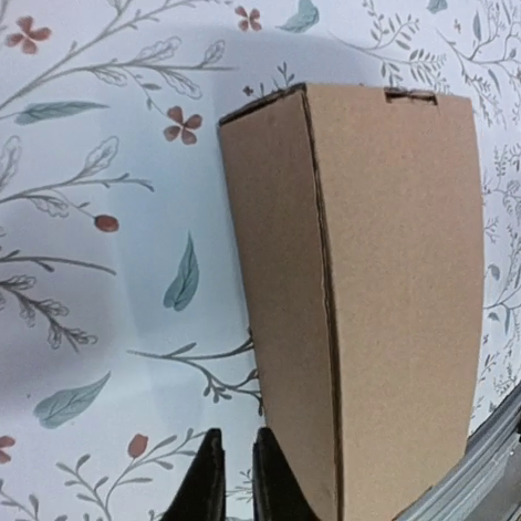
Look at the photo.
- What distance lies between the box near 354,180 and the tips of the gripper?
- 77 mm
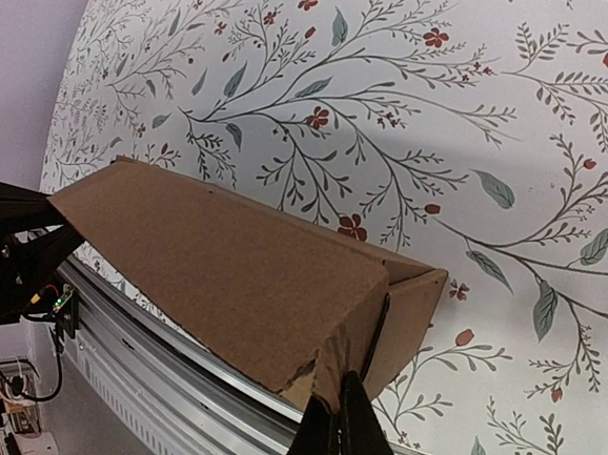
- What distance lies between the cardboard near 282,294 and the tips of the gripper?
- 31 mm
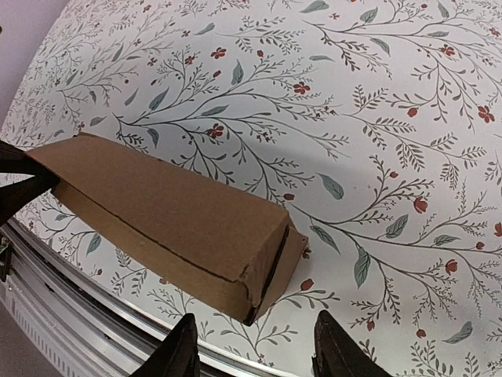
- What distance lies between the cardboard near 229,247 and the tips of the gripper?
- 33 mm
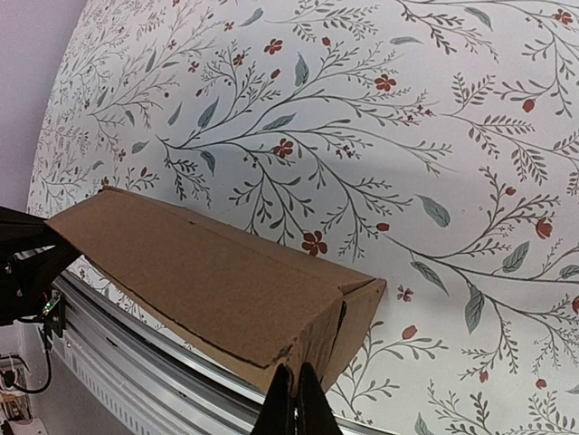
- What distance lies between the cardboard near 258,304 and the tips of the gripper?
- 28 mm
